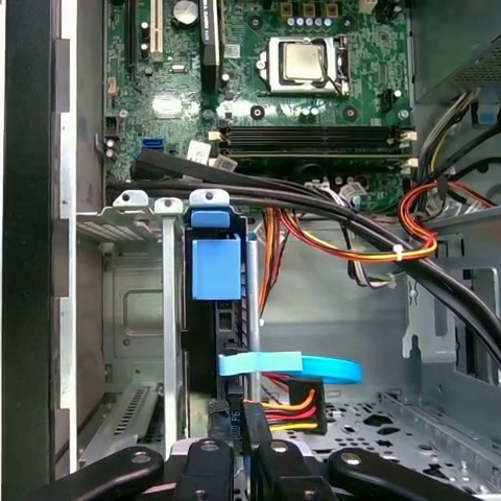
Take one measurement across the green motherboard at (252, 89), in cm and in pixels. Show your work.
Real span ≈ 24.4 cm
Endpoints: (105, 89), (408, 89)
Span in the image = 408 - 105 = 303 px
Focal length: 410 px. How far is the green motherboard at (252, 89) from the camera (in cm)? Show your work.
Distance = focal length × real span / span in the image = 410 × 24.4 / 303 = 33.0 cm
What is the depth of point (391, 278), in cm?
30.1
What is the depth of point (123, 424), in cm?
23.3
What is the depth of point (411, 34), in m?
0.339
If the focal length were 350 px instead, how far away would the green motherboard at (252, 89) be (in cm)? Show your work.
Distance = focal length × real span / span in the image = 350 × 24.4 / 303 = 28.2 cm
